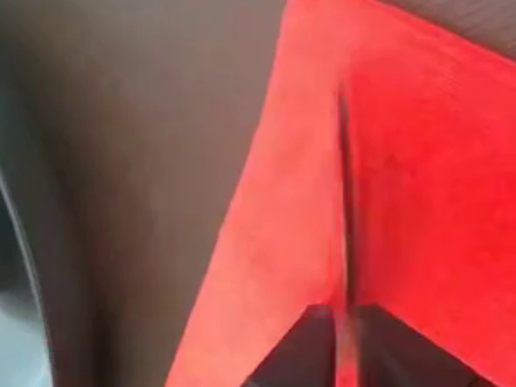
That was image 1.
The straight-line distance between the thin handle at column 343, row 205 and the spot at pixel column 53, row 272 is 100 mm.
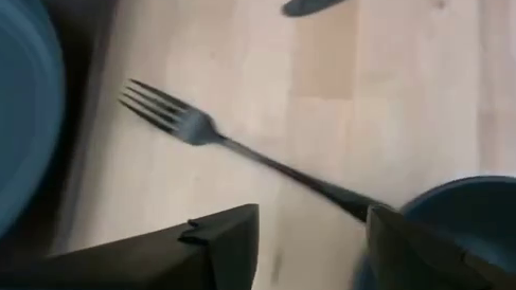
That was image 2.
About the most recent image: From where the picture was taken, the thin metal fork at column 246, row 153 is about 247 mm away.
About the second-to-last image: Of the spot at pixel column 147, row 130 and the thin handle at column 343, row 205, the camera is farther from the spot at pixel column 147, row 130.
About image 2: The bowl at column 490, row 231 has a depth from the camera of 200 mm.
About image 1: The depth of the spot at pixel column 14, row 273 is 234 mm.
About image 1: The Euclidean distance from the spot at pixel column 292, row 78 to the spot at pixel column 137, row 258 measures 93 mm.
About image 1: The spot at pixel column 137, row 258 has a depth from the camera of 189 mm.
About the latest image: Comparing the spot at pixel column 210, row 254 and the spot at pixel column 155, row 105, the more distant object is the spot at pixel column 155, row 105.
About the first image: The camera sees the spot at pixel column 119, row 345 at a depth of 206 mm.
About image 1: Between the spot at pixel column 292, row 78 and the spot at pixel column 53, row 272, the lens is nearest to the spot at pixel column 292, row 78.
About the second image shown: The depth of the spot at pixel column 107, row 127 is 256 mm.
